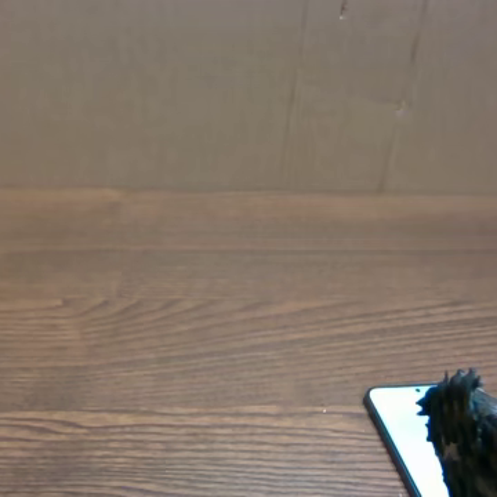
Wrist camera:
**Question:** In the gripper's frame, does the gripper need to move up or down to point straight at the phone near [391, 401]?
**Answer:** down

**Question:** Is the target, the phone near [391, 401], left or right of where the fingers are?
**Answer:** right

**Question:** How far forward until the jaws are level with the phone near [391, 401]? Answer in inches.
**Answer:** 6.2 inches

